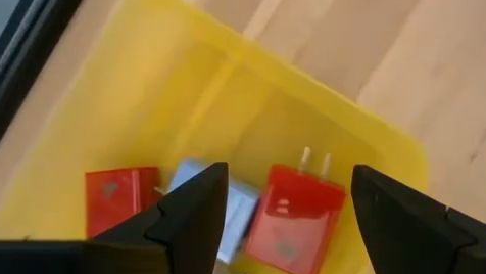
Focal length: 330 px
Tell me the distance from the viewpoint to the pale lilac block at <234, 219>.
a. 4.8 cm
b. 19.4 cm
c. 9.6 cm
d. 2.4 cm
b.
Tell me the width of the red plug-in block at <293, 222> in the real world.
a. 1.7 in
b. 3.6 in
a.
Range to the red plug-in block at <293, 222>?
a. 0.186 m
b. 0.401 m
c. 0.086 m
a.
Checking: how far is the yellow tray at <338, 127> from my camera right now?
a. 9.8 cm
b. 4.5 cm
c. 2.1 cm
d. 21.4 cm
d.
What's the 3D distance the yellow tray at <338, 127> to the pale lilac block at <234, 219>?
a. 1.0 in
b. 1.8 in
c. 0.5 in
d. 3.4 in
d.
